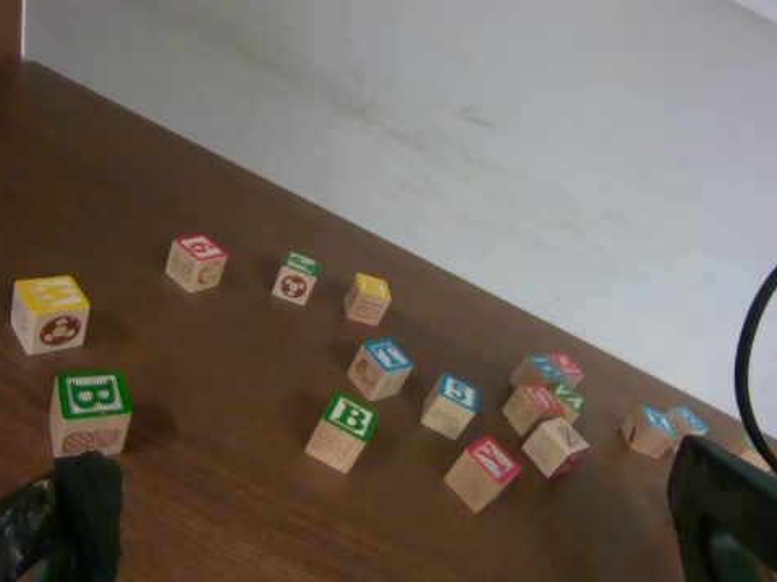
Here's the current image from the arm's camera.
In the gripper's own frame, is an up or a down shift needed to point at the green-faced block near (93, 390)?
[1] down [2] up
[1] down
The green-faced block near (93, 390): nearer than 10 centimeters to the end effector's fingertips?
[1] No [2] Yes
[1] No
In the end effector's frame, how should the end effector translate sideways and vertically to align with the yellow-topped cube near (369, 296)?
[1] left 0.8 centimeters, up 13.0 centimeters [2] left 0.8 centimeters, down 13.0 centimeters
[2] left 0.8 centimeters, down 13.0 centimeters
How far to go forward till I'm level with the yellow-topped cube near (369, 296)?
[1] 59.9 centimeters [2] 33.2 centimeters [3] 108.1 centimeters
[2] 33.2 centimeters
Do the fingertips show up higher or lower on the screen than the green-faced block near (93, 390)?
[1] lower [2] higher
[1] lower
